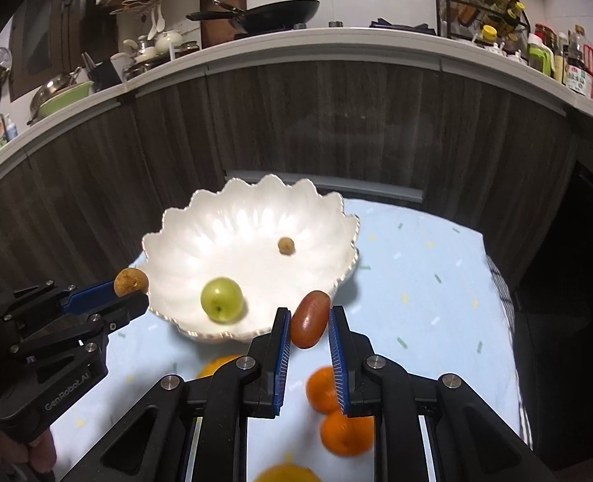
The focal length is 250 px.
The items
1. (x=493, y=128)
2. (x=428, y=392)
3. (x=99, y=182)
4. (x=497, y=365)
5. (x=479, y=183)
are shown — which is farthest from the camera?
(x=99, y=182)

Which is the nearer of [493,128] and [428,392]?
[428,392]

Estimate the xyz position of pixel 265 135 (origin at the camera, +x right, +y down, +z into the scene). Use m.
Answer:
(-0.084, -0.281, 0.632)

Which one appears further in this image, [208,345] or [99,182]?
[99,182]

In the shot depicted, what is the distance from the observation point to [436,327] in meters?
0.24

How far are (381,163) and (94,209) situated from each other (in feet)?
2.96

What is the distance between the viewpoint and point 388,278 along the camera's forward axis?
311 millimetres

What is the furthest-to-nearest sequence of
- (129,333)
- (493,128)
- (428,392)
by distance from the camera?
(493,128), (129,333), (428,392)

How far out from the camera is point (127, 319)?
13.0 cm

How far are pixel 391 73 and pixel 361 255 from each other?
15.95 inches

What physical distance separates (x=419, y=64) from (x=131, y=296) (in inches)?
23.73

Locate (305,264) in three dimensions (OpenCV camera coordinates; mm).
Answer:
(13, 32, 336)

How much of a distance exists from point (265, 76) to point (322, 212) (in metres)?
0.41

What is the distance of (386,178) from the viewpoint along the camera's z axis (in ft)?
1.95

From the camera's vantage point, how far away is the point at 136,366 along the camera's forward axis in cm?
22.8

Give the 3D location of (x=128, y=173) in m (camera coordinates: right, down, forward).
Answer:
(-0.632, -0.254, 0.771)

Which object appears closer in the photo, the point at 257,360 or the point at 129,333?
the point at 257,360

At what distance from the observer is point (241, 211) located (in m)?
0.41

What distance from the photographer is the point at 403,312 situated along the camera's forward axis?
267 millimetres

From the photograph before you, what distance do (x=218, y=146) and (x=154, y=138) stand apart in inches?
11.62

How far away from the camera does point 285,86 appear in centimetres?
52.5

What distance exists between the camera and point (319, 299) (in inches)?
4.74

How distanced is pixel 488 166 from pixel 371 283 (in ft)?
1.50
